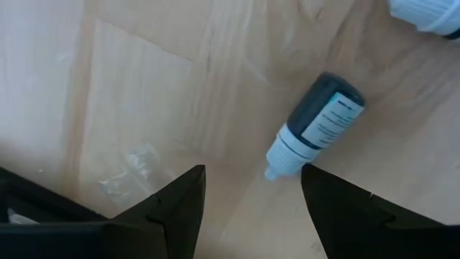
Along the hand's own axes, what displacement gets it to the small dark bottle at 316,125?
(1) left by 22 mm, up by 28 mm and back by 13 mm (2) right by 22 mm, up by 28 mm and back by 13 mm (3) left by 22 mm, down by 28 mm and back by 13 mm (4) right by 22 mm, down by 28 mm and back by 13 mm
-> (2)
